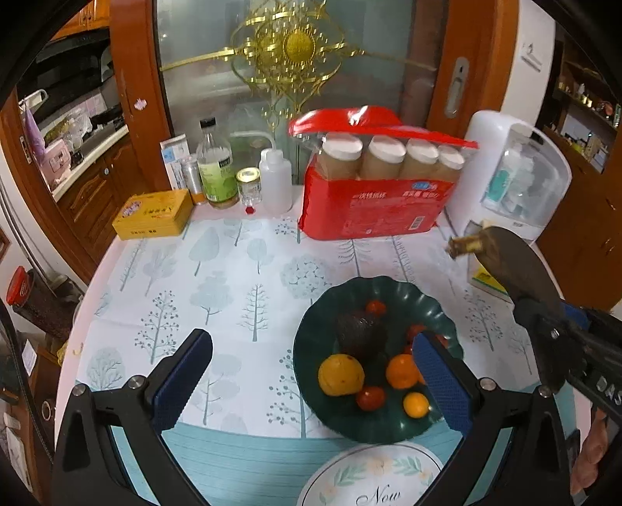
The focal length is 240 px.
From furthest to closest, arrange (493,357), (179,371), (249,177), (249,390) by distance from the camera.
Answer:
1. (249,177)
2. (493,357)
3. (249,390)
4. (179,371)

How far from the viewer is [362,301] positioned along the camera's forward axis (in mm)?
346

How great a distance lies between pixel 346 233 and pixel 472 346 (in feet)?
0.982

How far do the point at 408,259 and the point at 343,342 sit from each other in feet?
0.756

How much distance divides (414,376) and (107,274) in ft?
1.885

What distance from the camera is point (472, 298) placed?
36.7 cm

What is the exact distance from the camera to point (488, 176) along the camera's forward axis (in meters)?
0.320

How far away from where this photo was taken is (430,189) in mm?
350

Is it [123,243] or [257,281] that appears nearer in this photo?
[257,281]

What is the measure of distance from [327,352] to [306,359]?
0.033 meters

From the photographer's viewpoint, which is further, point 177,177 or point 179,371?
point 177,177

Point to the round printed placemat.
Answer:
[373,479]

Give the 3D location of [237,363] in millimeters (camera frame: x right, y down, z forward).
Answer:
(-97, 135, 294)

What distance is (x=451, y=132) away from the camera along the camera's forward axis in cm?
43.9

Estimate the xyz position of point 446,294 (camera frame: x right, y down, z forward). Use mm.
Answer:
(243, 55, 372)

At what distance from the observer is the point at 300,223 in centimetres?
45.9

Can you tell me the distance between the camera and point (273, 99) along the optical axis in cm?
41.8

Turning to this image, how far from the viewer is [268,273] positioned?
38.9 centimetres
